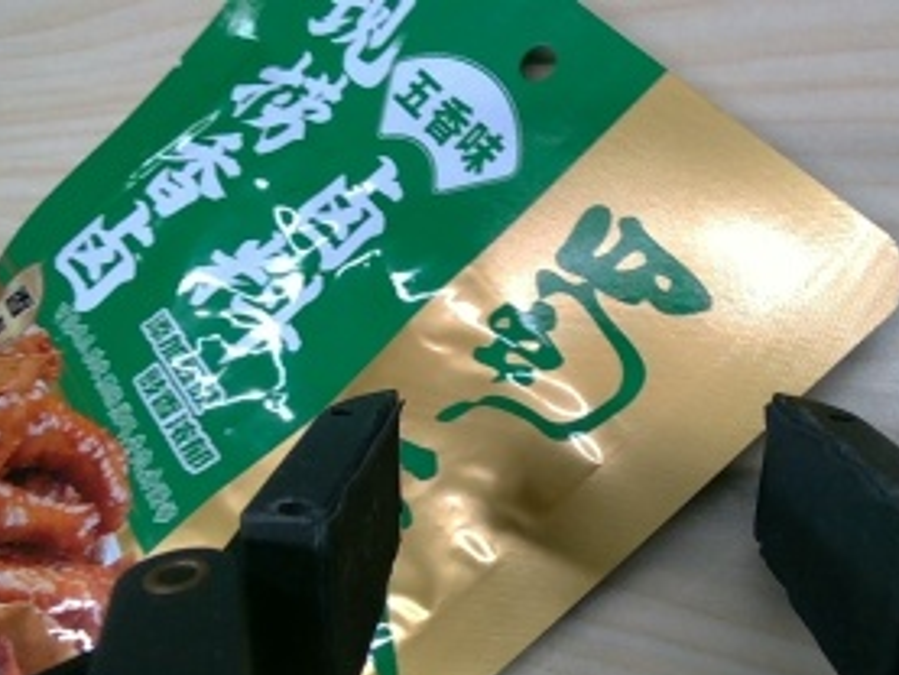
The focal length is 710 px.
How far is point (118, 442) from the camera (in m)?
0.141
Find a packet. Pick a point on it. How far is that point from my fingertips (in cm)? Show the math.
Where the fingertips would meet: at (568, 431), depth: about 11.2 cm
Packet: at (420, 199), depth: about 14.2 cm
Ahead = object depth - fingertip depth = 14.2 - 11.2 = 3.0 cm
Right of the fingertips: about -2.7 cm
Down from the fingertips: about -4.5 cm
Distance = sqrt(ahead^2 + right^2 + down^2) = sqrt(3.0^2 + (-2.7)^2 + (-4.5)^2) = 6.0 cm
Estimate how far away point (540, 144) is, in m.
0.136
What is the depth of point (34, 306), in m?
0.160
